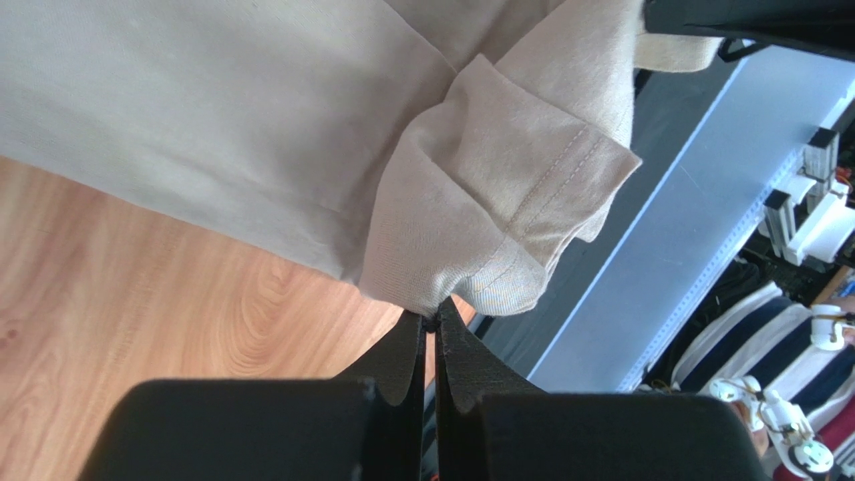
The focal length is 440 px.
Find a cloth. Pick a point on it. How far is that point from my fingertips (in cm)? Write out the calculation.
Where the fingertips would meet: at (431, 300), depth ≈ 14.9 cm
Cloth: at (312, 124), depth ≈ 19.2 cm
Forward = object depth − fingertip depth = 19.2 − 14.9 = 4.3 cm
Right of the fingertips ≈ -5.3 cm
Down from the fingertips ≈ -7.2 cm
Straight-line distance = √(forward² + right² + down²) = √(4.3² + (-5.3)² + (-7.2)²) = 9.9 cm
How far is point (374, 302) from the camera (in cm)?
27.5
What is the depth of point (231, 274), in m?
0.205
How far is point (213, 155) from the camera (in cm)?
17.4
